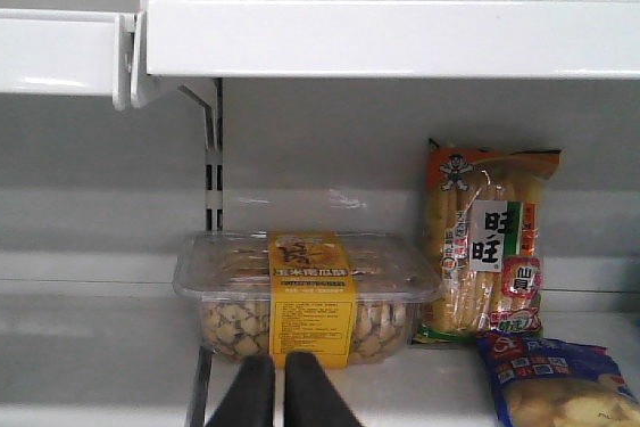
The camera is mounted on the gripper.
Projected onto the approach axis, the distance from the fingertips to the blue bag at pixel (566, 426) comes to 0.23 m.
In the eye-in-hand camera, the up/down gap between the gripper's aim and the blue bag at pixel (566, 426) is 0.18 m down.
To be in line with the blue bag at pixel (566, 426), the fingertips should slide 0.21 m right.
